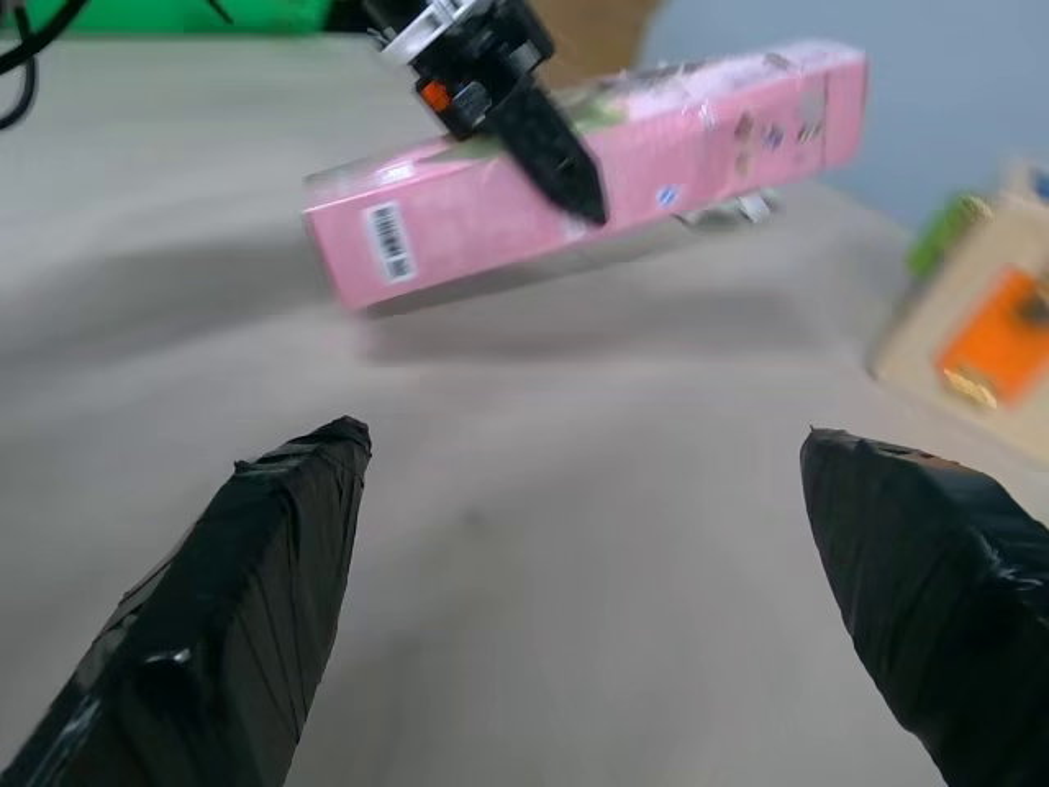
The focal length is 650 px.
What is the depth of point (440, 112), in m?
0.282
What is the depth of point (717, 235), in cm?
50.0
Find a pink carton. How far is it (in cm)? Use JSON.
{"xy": [685, 138], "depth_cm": 29.5}
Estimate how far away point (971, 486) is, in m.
0.070
